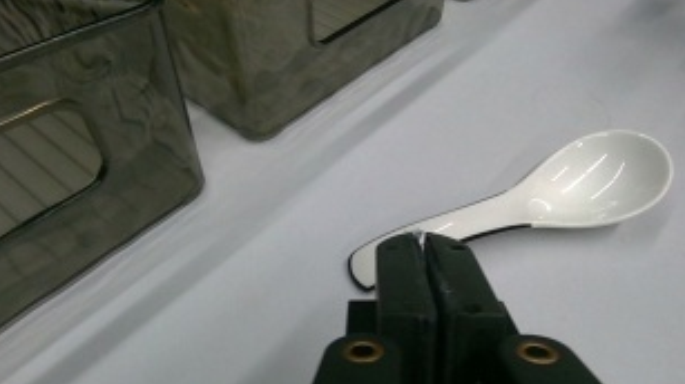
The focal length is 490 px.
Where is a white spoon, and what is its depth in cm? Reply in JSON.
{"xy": [563, 195], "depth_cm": 19.7}
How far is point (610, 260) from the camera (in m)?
0.191
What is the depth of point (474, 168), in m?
0.216
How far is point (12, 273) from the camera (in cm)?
14.5
